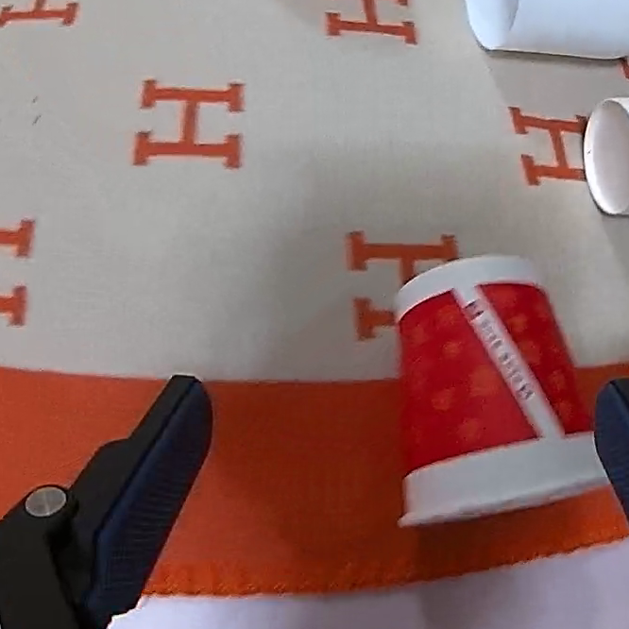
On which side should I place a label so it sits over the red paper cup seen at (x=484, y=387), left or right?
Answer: right
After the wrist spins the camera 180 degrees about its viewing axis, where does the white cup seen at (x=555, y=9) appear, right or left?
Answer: left
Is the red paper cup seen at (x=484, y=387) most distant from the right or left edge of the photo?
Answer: left
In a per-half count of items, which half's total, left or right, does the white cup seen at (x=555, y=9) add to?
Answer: right
